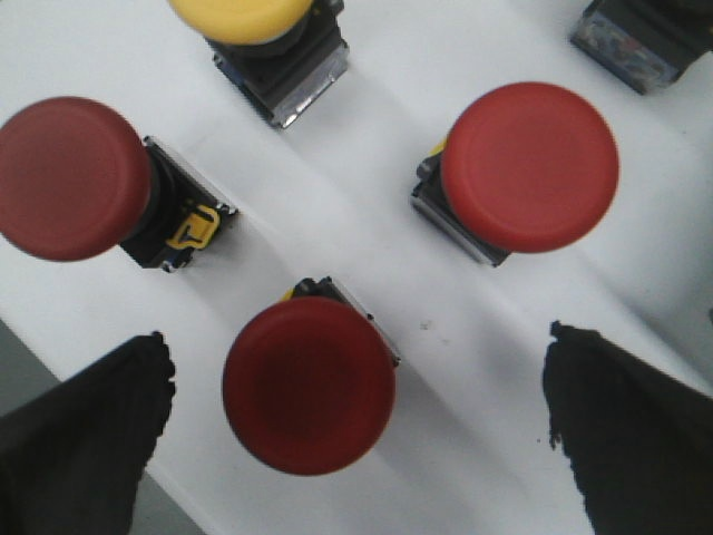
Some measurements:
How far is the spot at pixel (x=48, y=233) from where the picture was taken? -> Close to 123mm.
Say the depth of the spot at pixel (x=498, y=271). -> That's 192mm.
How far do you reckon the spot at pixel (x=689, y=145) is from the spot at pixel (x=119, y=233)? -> Approximately 185mm.
